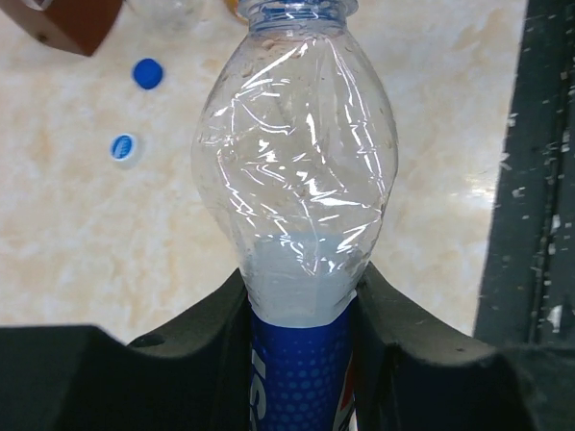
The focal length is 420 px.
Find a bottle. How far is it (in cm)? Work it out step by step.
Position in the image: (294, 147)
Edge pixels: (208, 207), (385, 207)
Apparent size = 385 - 208 = 177 px
Real size ≈ 4.1 cm
Distance from the camera = focal length × real size / apparent size = 420 × 4.1 / 177 = 9.7 cm
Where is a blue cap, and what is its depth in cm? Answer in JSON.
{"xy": [147, 72], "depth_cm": 41.8}
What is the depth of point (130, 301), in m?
0.365
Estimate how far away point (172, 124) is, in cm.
40.5
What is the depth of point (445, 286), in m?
0.303
